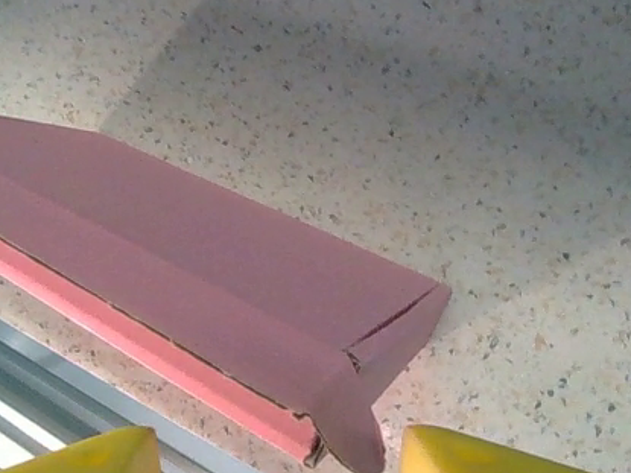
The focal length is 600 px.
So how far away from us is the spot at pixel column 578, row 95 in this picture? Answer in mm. 232 mm
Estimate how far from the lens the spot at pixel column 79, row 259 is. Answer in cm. 13.9 cm
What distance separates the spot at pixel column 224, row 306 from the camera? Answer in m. 0.140 m
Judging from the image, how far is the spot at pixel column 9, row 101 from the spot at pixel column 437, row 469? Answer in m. 0.341 m
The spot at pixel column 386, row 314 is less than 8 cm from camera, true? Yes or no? no
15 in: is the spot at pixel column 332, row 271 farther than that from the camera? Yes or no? no
